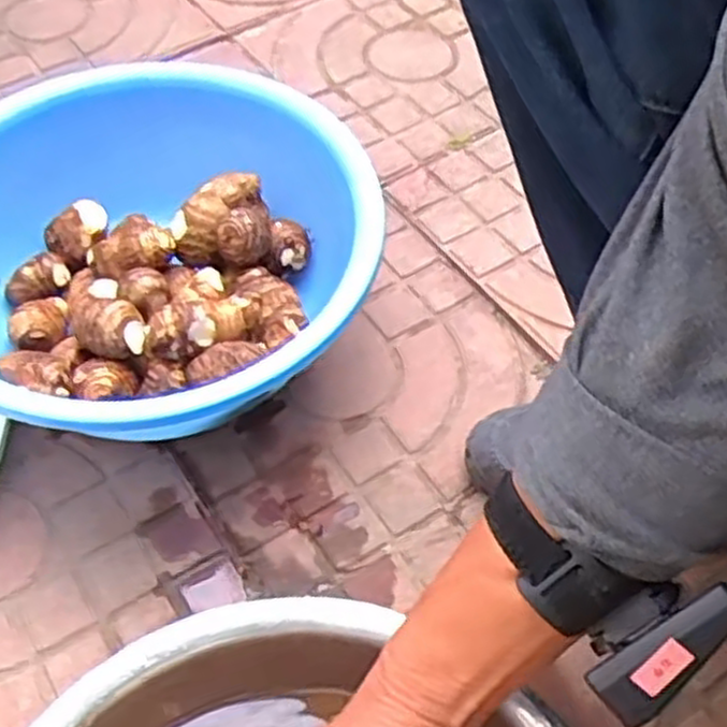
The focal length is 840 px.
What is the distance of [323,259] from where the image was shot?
71.9 centimetres

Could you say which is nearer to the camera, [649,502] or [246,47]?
[649,502]

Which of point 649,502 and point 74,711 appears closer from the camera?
point 649,502

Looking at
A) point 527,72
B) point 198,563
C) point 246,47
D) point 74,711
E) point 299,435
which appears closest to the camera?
point 527,72

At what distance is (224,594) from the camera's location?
57.7 centimetres

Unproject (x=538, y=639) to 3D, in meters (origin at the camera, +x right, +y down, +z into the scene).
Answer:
(0.074, 0.117, 0.354)

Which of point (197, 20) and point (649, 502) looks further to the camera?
point (197, 20)

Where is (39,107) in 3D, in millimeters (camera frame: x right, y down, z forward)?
(-265, -207, 689)

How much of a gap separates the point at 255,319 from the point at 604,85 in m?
0.358

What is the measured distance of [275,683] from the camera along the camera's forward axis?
0.474 meters

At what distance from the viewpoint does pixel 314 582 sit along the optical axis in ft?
1.914

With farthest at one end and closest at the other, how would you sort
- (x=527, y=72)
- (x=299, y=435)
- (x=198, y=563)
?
(x=299, y=435)
(x=198, y=563)
(x=527, y=72)

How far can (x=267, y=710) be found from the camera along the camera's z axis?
0.474 m

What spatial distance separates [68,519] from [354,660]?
0.250 m

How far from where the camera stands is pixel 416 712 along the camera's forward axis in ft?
1.197

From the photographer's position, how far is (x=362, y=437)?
655mm

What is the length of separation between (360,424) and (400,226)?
21.8cm

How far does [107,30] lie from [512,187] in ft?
1.678

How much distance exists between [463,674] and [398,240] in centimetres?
48.5

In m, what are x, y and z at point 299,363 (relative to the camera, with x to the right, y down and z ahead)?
(-0.042, 0.001, 0.543)

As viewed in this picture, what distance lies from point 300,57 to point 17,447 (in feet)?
1.813

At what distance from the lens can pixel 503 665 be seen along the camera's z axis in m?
0.358

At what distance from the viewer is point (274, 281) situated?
2.193 feet
